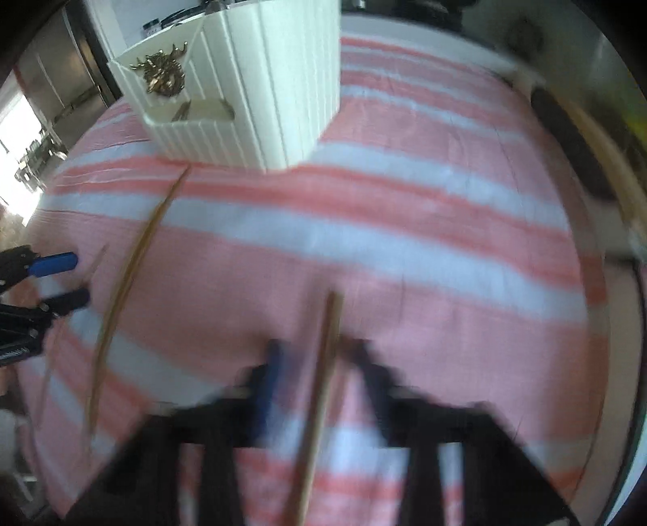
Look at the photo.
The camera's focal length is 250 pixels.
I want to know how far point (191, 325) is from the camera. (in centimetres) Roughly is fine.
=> About 12 centimetres
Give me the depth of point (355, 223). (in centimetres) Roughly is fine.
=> About 14 centimetres
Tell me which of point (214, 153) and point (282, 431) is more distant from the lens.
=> Point (214, 153)
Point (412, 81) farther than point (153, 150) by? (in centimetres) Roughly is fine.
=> About 3 centimetres
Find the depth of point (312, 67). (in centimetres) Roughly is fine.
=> About 11 centimetres
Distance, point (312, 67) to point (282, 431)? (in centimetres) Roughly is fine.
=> About 20 centimetres
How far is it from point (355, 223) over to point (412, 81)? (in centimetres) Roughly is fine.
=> About 24 centimetres
